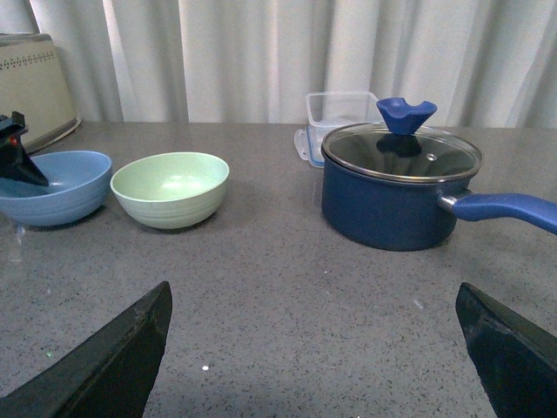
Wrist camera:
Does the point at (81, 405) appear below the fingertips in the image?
Yes.
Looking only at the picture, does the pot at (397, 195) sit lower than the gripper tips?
No.
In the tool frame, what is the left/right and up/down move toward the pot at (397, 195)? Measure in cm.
Shift 10.3 centimeters to the right and 8.0 centimeters down.
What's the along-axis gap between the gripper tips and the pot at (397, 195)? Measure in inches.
Estimated 8.5 inches.
